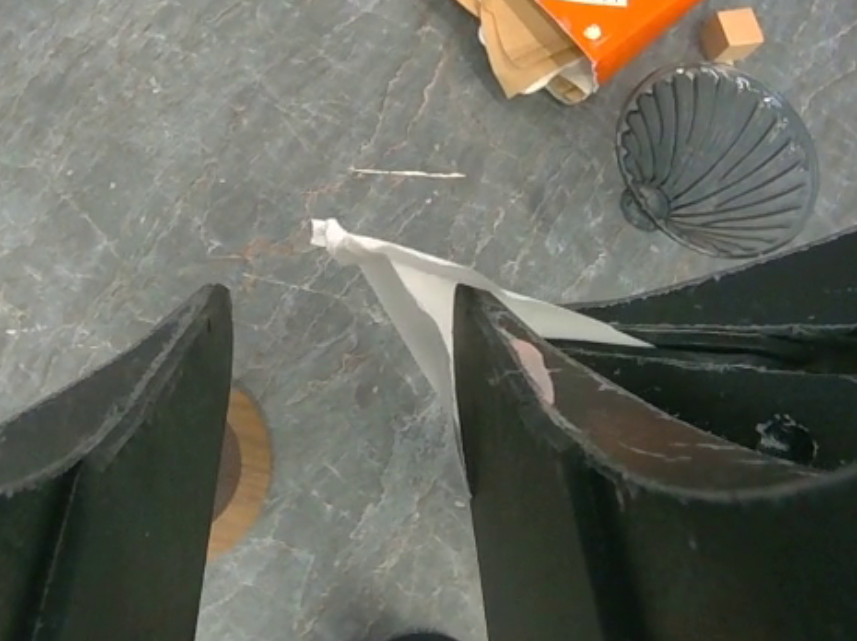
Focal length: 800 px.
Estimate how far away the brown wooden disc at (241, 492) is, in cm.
39.4
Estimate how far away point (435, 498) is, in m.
0.425
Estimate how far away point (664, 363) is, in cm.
14.2
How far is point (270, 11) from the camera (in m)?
0.504
